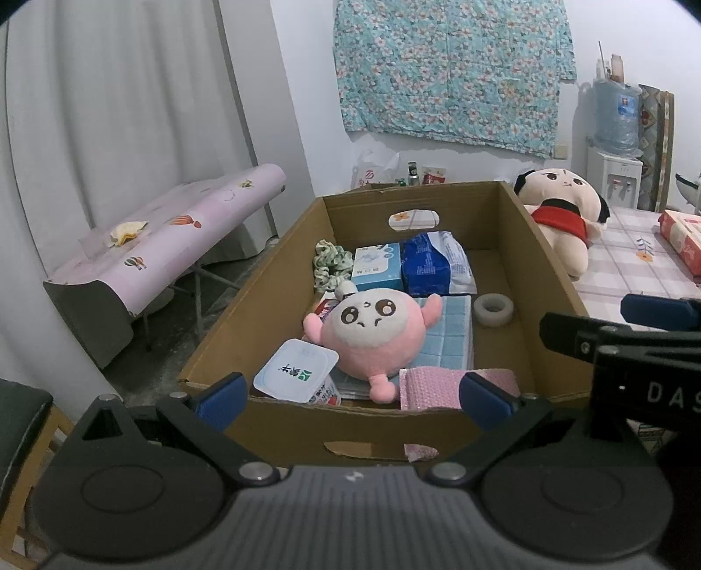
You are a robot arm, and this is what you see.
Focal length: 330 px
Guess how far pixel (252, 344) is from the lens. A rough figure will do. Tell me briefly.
Depth: 30 centimetres.
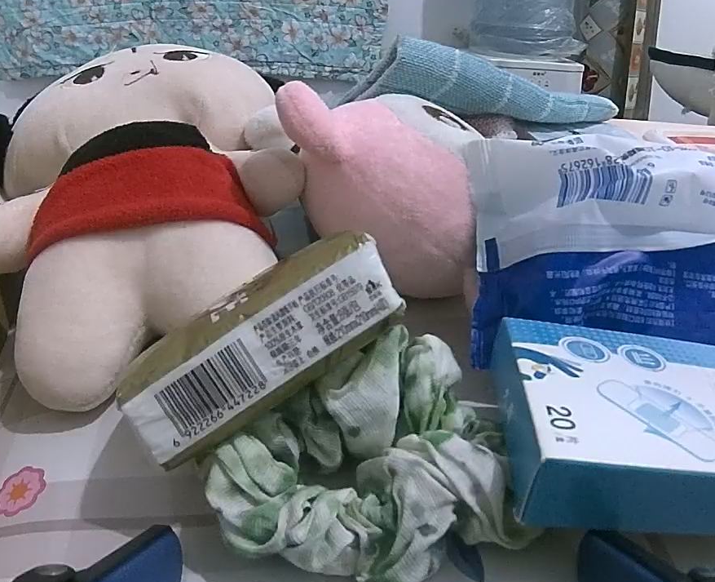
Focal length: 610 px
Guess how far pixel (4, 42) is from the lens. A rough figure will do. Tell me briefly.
Depth: 136 centimetres.
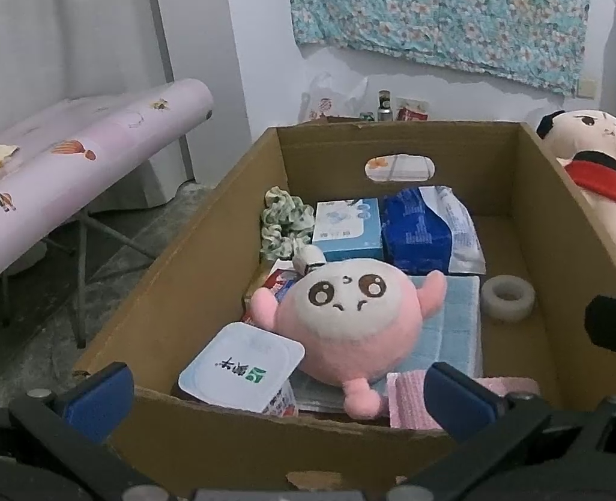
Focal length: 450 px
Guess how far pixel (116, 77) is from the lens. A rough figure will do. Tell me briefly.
Depth: 134 centimetres.
